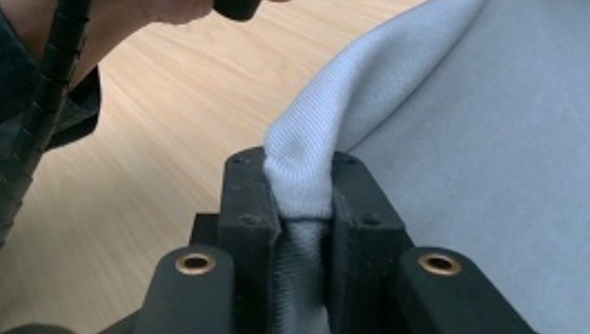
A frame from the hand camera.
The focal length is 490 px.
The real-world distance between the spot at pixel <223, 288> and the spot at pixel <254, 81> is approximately 30.9 cm.
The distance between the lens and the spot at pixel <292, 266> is 8.7 cm.
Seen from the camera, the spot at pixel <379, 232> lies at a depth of 7.5 cm.
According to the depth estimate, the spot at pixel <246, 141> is 31.5 cm from the camera.
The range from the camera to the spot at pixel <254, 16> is 43.3 cm.
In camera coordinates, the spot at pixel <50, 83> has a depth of 14.4 cm.
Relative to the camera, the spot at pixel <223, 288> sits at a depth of 6.4 cm.
